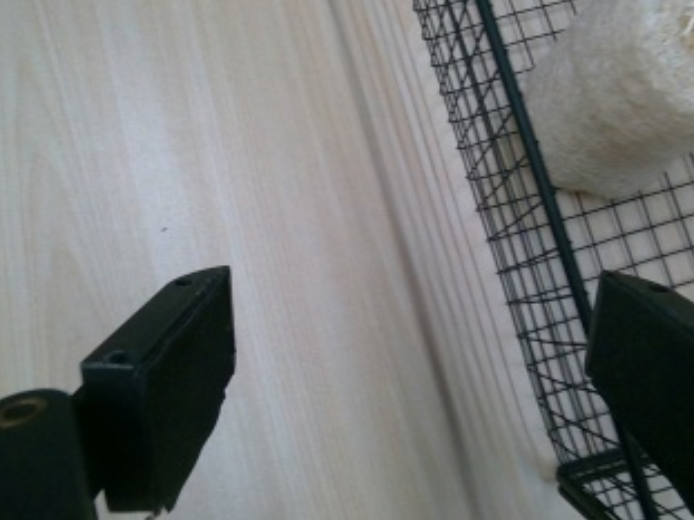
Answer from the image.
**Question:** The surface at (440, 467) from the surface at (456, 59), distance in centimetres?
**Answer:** around 17.0 cm

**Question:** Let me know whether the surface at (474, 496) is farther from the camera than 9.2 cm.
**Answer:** yes

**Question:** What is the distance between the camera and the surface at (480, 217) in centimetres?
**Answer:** around 20.1 cm

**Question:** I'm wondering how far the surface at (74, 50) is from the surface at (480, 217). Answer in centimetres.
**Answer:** around 19.3 cm

